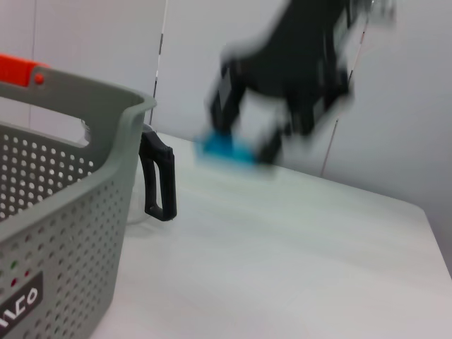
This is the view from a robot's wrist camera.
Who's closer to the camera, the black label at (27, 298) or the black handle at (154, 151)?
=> The black label, I think.
